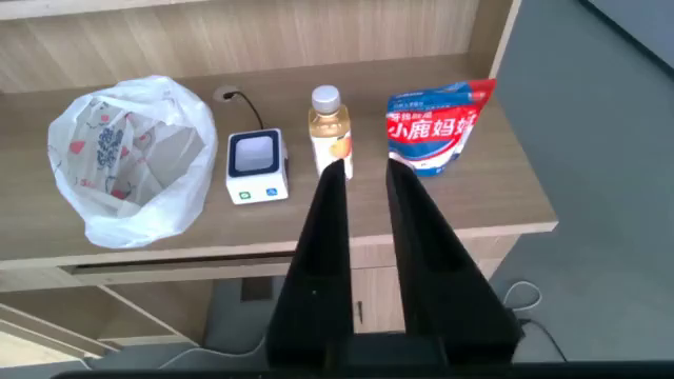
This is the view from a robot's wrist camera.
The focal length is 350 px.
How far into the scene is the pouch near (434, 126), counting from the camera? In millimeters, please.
537 millimeters

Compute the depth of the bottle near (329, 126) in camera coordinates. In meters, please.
0.499 meters

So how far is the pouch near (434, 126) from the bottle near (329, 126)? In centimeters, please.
16.7 centimeters

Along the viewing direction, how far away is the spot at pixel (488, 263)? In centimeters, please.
69.0 centimeters

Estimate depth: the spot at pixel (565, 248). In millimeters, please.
1375 millimeters

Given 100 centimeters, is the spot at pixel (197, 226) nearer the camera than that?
Yep

